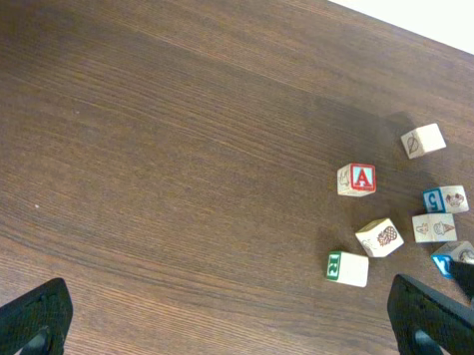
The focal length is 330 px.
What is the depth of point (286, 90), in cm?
40.4
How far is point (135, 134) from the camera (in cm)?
36.0
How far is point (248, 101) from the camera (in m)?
0.392
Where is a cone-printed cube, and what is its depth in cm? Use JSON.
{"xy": [434, 228], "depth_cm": 35.4}
